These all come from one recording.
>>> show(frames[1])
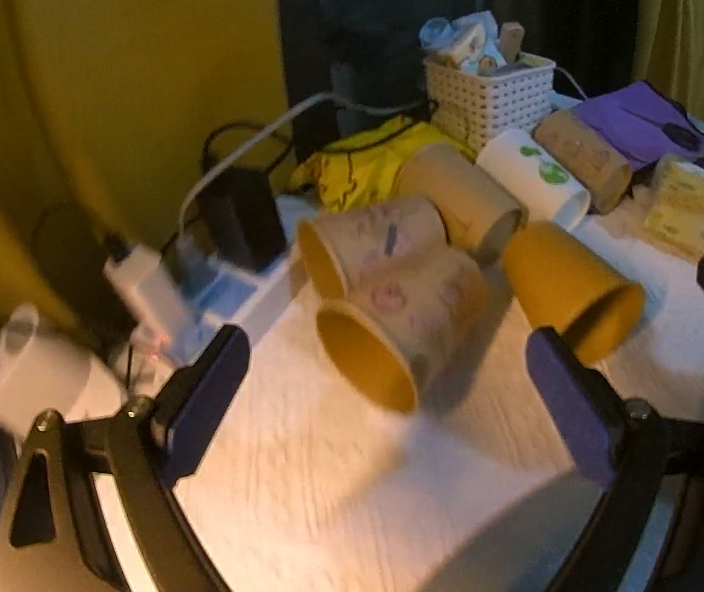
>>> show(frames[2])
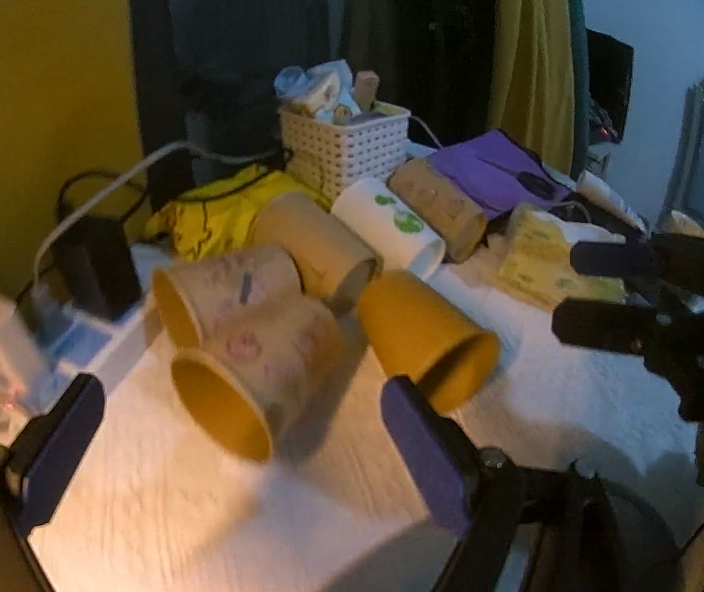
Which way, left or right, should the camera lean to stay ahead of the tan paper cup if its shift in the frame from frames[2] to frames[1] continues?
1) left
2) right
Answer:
2
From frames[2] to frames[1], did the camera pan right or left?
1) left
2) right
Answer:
1
